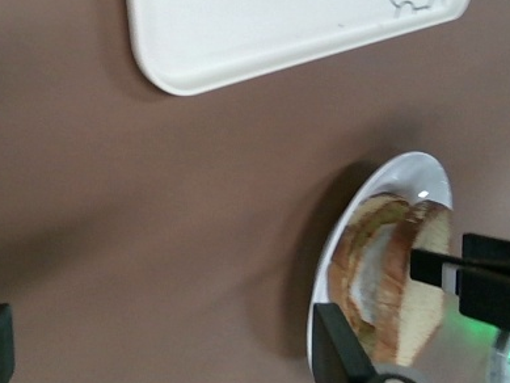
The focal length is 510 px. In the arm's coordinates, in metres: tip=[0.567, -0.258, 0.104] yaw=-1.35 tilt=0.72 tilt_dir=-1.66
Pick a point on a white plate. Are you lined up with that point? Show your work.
White plate: pixel (414, 176)
Going straight down, the gripper lands at: (27, 204)
Offset right in the image ≈ 0.336 m
Offset up in the image ≈ -0.072 m (measured parallel to the ground, though from here the point appears above the landing spot)
Image right, in the arm's axes = (cos(yaw), sin(yaw)) = (cos(-1.35), sin(-1.35)) = (0.219, -0.976)
Image up, in the arm's axes = (-sin(yaw), cos(yaw)) = (0.976, 0.219)
Move = offset right × image right + offset up × image up = 0.336 × (0.219, -0.976) + (-0.072) × (0.976, 0.219) = (0.003, -0.344) m
Target = tip + move = (0.567, -0.258) + (0.003, -0.344) = (0.570, -0.602) m
Length of the move = √(0.003² + (-0.344)²) = 0.344 m
Lined up (within 0.02 m)? 0.344 ≥ 0.02, so no
